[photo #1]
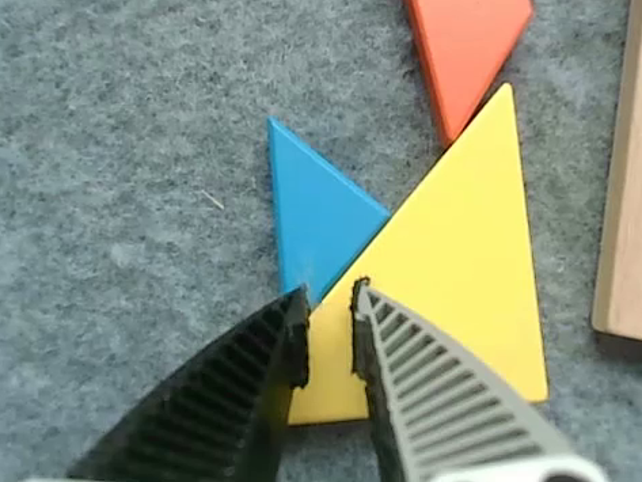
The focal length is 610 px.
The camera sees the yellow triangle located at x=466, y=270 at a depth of 0.129m.
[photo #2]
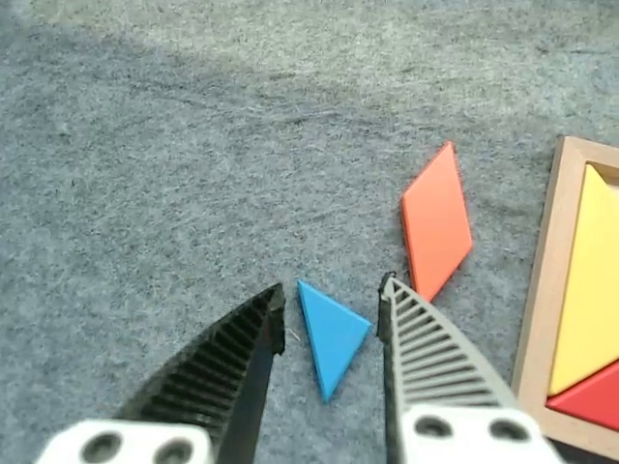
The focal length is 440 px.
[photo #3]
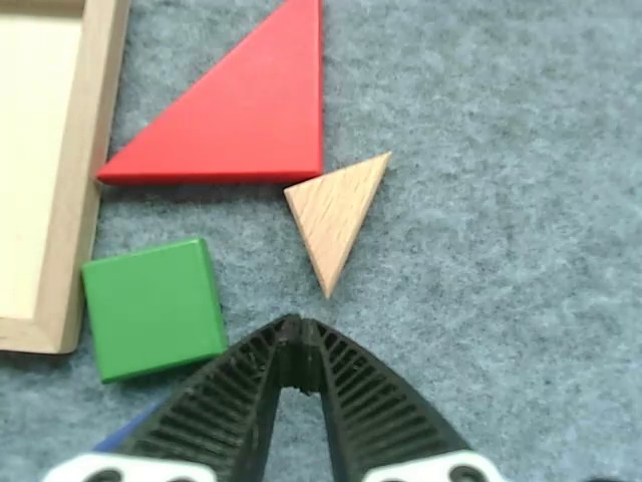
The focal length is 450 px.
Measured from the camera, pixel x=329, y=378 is 0.099m away.
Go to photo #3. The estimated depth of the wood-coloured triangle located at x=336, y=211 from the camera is 0.131m.
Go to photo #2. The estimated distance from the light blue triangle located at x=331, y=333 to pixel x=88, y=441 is 0.105m.
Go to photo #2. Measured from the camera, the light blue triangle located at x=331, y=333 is 0.167m away.
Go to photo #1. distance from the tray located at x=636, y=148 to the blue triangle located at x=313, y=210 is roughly 0.070m
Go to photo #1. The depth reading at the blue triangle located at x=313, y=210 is 0.130m.
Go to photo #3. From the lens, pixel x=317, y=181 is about 0.132m away.
